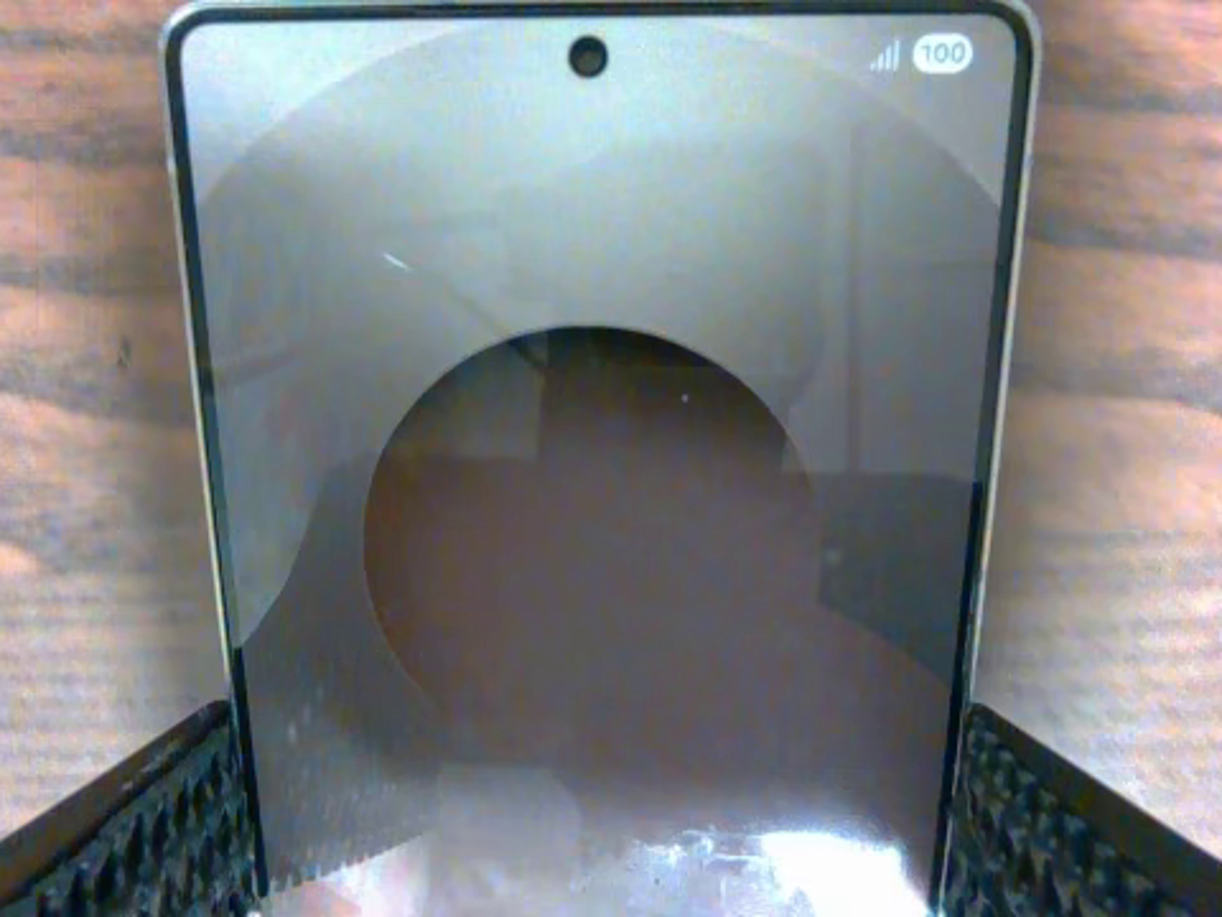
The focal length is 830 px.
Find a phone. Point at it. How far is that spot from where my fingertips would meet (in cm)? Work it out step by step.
Where the fingertips would meet: pixel (604, 753), depth ≈ 9.5 cm
Phone: pixel (602, 238), depth ≈ 7.9 cm
Ahead = object depth - fingertip depth = 7.9 - 9.5 = -1.6 cm
Right of the fingertips ≈ 0.0 cm
Down from the fingertips ≈ -5.5 cm
Distance = √(ahead² + right² + down²) = √((-1.6)² + 0.0² + (-5.5)²) = 5.7 cm
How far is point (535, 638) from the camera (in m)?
0.09
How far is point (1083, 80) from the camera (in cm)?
8.0
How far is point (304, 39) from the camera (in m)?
0.07
